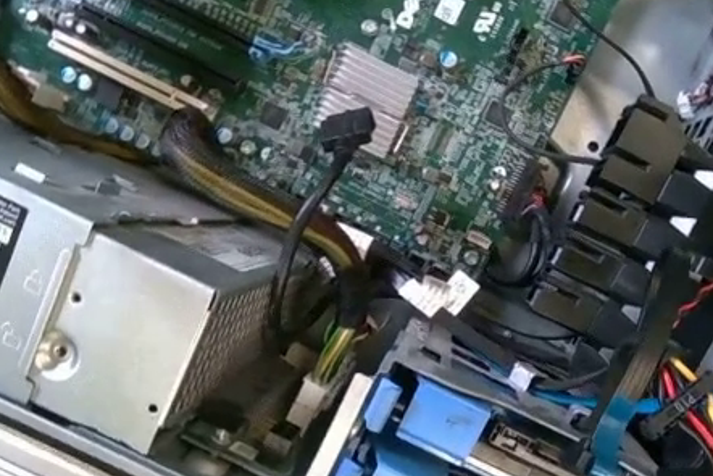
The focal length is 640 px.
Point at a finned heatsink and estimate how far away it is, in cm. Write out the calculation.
Position in the image: (362, 87)
Opposite edges: (324, 78), (404, 120)
Apparent size = √((404 − 324)² + (120 − 78)²) = 90 px
Real size ≈ 4.6 cm
Depth = focal length × real size / apparent size = 640 × 4.6 / 90 = 32.7 cm
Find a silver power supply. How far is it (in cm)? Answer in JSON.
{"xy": [125, 291], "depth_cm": 20.3}
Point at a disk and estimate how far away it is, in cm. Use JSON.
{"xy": [552, 471], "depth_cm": 22.5}
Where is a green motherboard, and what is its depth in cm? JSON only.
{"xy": [286, 31], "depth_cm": 32.9}
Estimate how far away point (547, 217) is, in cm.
32.9
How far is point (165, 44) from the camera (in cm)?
32.5
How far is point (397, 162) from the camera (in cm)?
33.9
